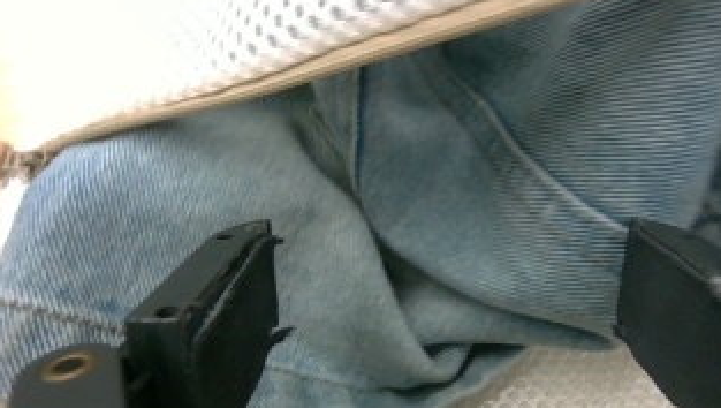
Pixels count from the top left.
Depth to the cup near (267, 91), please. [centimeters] The camera can't see the cup from here.
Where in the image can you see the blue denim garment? (475, 169)
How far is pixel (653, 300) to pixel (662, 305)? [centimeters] About 0.3 cm.
